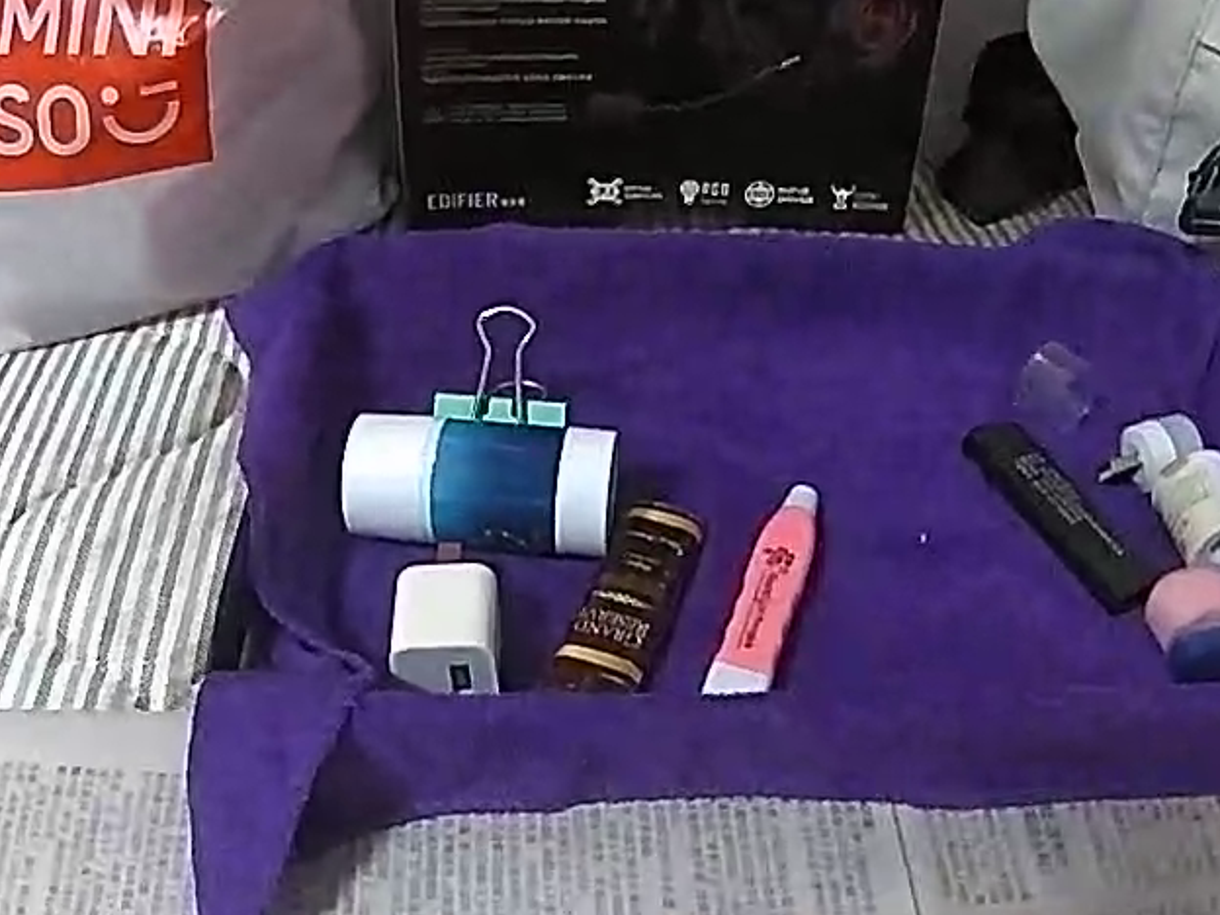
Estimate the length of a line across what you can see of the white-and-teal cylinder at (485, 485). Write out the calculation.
True span ≈ 7.6 cm
Opposite edges: (344, 476), (615, 495)
Span in the image = sqrt((615 - 344)^2 + (495 - 476)^2) = 272 px
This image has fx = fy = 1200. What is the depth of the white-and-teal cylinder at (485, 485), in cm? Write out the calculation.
Distance = focal length * true span / span in the image = 1200 * 7.6 / 272 = 33.5 cm
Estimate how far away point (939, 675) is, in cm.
32.1
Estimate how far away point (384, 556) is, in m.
0.344
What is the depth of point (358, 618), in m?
0.328
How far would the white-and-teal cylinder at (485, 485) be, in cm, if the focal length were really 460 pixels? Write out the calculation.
Distance = focal length * true span / span in the image = 460 * 7.6 / 272 = 12.9 cm
